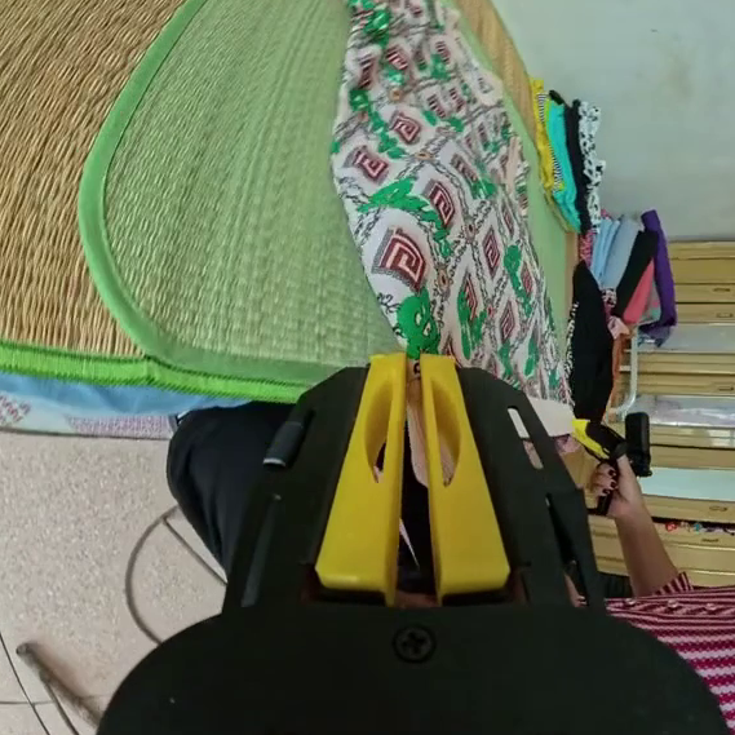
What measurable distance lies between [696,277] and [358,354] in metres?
2.093

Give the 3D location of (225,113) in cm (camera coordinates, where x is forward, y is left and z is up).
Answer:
(22.4, 11.2, 18.9)

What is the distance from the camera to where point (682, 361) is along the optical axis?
143.6cm

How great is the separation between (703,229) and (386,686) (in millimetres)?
2279

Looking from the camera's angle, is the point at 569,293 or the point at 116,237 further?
the point at 569,293

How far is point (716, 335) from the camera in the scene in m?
1.312

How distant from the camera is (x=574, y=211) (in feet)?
3.016

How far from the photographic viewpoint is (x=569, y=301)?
1157mm

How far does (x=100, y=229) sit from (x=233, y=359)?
4.65 inches

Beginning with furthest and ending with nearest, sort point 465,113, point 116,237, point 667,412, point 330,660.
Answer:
point 667,412
point 465,113
point 116,237
point 330,660

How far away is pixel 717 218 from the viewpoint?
3.807ft

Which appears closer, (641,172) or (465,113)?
(465,113)

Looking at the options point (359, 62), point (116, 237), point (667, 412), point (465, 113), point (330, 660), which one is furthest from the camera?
point (667, 412)

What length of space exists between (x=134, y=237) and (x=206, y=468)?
0.208 metres

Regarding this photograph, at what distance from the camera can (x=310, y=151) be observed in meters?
0.287

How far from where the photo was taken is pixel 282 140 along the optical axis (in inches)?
10.44

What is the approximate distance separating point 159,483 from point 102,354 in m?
0.664

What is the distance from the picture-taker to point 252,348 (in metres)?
0.248

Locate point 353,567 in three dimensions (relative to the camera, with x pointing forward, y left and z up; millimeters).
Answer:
(63, 4, -38)

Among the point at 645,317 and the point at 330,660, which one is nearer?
the point at 330,660

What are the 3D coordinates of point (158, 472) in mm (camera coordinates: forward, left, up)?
(703, 458, -221)

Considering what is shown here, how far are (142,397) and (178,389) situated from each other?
0.027 meters

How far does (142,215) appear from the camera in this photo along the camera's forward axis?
0.617ft
